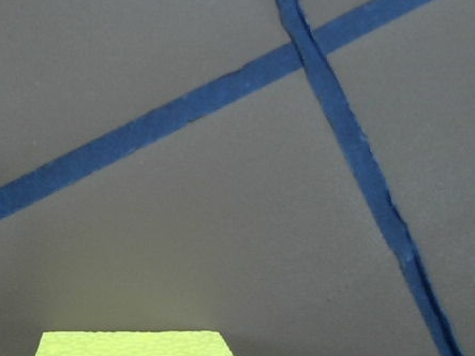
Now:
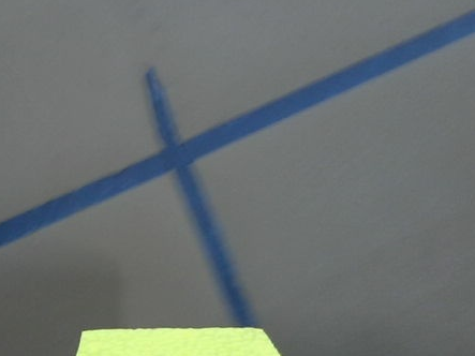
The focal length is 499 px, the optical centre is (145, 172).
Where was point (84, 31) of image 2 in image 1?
out of view
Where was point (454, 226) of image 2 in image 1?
out of view
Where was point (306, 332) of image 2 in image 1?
out of view
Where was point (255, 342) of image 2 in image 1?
moved
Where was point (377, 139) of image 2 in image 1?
out of view
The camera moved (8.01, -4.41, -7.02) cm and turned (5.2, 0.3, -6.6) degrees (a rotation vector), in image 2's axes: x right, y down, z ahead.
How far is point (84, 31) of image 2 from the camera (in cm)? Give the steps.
Same point in image 1: out of view, so can't triangulate
Depth ~ 24.6 cm
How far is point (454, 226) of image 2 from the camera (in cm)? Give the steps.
Same point in image 1: out of view, so can't triangulate
Depth ~ 25.7 cm
